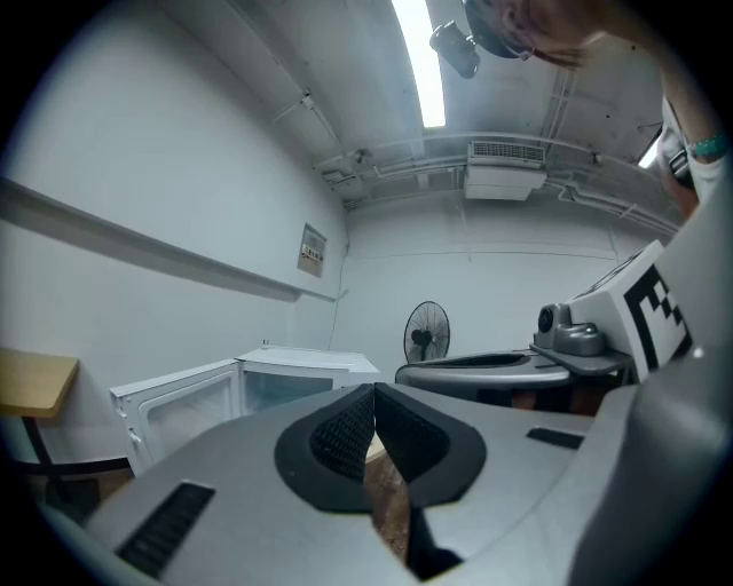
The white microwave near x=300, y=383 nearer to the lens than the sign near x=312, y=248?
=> Yes
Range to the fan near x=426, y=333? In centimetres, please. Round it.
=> Looks like 175 cm.
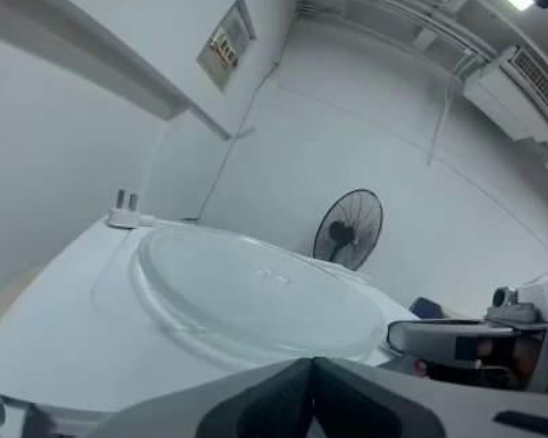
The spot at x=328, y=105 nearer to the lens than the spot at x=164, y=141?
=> No
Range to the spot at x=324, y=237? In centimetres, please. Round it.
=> Looks like 162 cm.
